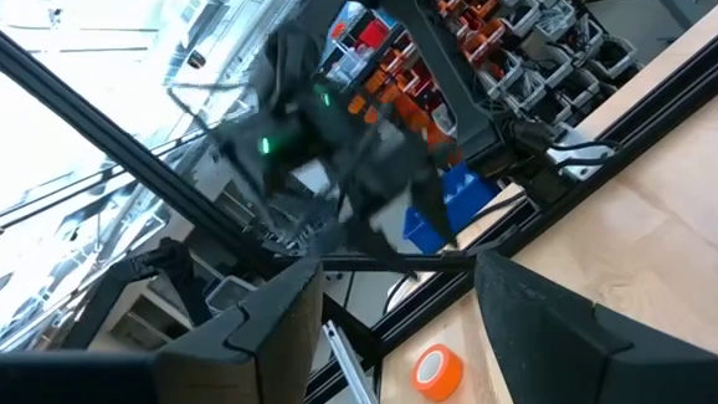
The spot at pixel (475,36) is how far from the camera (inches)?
81.6
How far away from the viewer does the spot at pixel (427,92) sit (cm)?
224.9
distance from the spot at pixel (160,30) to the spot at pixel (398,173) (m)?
4.291
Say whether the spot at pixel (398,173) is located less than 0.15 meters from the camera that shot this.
Nope
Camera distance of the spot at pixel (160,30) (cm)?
381.1
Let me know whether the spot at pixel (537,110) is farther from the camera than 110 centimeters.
Yep
